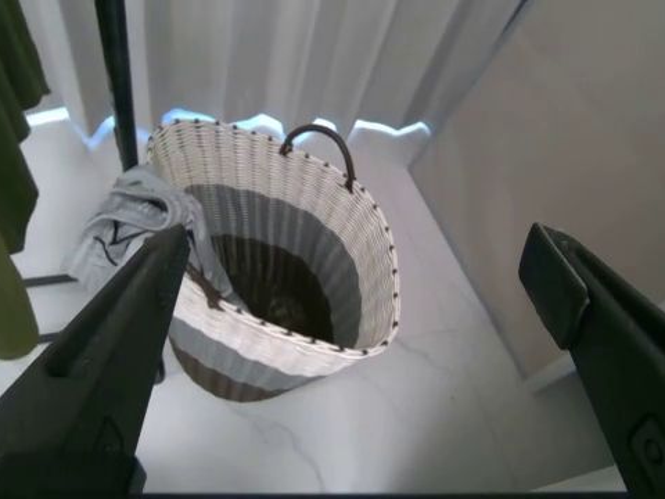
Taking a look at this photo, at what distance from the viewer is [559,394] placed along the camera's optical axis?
1.22 metres

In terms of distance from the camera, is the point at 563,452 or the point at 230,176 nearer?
the point at 230,176

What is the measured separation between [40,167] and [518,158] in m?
1.29

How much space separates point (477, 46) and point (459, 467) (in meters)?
1.22

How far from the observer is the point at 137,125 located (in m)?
1.34

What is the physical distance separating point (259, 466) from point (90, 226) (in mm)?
596

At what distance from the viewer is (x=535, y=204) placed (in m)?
1.17

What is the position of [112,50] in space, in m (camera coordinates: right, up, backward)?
(-0.266, 0.241, -0.531)

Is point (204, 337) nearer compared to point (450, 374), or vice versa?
point (204, 337)

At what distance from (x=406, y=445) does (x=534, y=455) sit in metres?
0.34

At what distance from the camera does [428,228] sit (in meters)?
1.47

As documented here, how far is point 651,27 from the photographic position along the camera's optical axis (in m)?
0.90

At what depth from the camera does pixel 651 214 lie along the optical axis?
921 mm

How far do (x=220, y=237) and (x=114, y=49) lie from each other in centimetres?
53.4

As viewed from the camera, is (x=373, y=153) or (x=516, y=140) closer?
(x=516, y=140)

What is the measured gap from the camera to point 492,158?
50.76 inches

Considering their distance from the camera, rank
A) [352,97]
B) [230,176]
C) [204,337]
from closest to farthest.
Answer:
[204,337]
[230,176]
[352,97]

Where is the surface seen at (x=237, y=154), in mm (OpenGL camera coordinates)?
(-180, 180, -842)

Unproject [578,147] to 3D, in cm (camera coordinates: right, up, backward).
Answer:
(57.8, 24.0, -105.6)

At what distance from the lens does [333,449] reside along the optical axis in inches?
38.47

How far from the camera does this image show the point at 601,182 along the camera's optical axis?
1.01 meters

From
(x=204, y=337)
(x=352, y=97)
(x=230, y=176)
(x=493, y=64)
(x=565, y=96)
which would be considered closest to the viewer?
(x=204, y=337)

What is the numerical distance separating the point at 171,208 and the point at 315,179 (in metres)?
0.31
